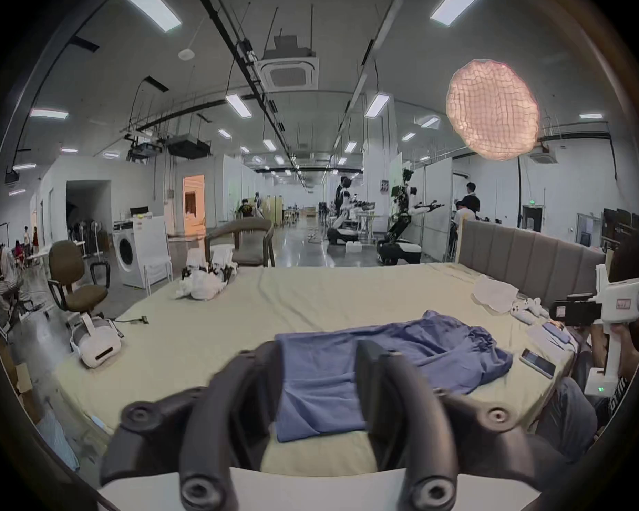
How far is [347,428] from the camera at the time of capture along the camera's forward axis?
259 mm

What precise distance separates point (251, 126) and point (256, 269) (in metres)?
7.494

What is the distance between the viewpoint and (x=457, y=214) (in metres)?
2.959

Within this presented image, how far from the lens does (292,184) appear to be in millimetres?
7796

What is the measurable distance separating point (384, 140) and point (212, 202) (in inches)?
256.88

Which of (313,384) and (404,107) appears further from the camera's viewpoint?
(404,107)

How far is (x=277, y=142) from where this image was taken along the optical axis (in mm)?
7164

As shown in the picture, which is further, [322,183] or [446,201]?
[322,183]

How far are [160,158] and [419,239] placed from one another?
8.888 m

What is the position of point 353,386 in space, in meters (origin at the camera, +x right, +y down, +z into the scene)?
(0.074, 0.285, 0.357)

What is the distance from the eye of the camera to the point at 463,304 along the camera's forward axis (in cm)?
69.5

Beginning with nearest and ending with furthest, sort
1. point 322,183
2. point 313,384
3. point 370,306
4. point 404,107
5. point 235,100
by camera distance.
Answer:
point 313,384 → point 370,306 → point 235,100 → point 404,107 → point 322,183

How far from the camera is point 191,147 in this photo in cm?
516.9

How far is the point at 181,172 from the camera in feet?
19.235

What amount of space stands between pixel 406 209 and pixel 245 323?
2.837m

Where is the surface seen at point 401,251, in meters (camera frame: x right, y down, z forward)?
(1.228, -0.066, 2.763)

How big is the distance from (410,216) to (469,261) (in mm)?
1833

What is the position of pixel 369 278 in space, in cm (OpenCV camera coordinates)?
(26.9, 12.6, 103.1)

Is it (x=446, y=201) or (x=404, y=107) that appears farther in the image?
(x=404, y=107)

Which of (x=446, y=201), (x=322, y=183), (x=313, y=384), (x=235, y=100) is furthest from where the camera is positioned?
(x=322, y=183)

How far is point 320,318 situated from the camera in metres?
0.652

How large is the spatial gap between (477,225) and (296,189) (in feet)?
24.783

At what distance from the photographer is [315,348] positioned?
1.609ft
